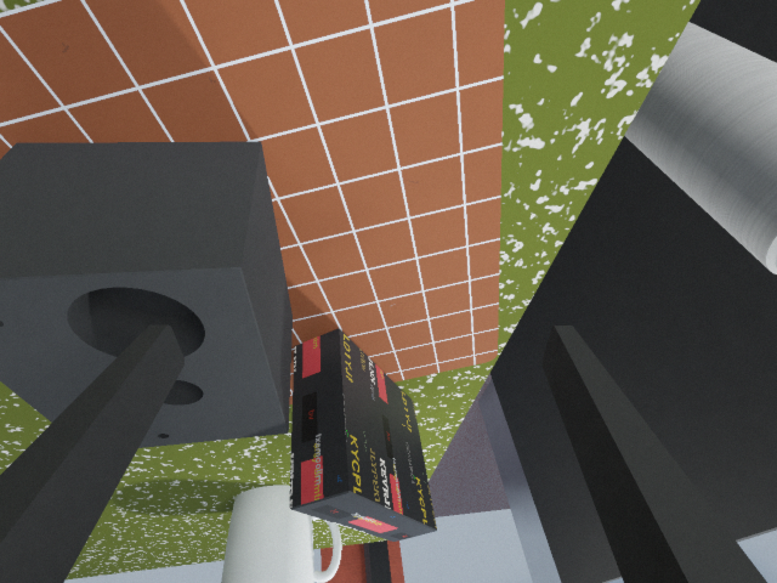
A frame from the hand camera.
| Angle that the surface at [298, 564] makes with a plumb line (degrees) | 1 |
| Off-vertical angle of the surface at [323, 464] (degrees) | 0 |
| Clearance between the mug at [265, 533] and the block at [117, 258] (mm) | 299 |
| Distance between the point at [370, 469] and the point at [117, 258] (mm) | 172 |
